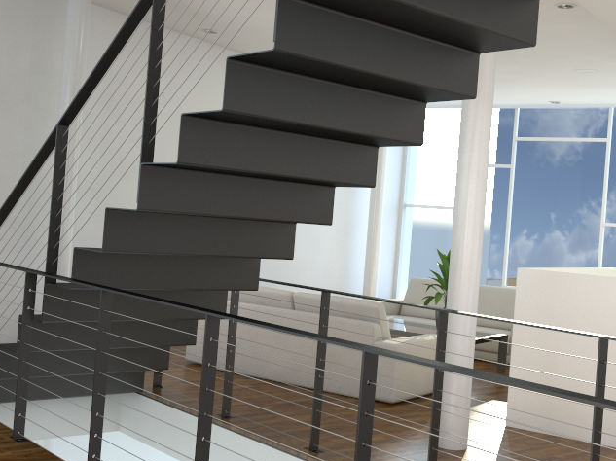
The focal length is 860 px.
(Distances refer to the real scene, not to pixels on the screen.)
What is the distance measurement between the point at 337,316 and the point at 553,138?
473cm

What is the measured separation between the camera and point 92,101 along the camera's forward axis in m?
6.13

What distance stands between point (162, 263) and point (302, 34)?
58.5 inches

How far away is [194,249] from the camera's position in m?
3.53

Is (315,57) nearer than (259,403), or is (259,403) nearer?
(315,57)

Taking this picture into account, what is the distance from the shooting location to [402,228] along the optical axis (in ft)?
32.6

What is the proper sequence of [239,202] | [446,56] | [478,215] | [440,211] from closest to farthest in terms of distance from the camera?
[446,56] → [239,202] → [478,215] → [440,211]

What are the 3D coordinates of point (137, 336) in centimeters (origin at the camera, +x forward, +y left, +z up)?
(422, 82, -51)

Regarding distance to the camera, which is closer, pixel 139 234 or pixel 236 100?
pixel 236 100

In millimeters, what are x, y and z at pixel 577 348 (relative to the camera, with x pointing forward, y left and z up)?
(4369, -1378, -605)

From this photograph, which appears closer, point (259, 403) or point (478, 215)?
point (478, 215)

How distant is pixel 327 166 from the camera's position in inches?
130

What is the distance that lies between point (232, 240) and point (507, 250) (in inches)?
240

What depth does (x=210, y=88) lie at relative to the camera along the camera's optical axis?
7134 mm

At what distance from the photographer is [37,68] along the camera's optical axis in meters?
5.73

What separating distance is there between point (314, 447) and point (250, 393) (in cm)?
120

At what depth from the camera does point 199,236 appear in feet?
11.6

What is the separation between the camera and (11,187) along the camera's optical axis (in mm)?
5632

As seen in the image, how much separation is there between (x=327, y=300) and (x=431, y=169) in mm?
6192

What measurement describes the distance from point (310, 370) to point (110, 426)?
1195 mm

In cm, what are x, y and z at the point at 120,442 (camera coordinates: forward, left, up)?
(651, 139, -157)

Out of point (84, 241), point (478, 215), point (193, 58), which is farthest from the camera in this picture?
point (193, 58)

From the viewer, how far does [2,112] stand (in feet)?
18.2
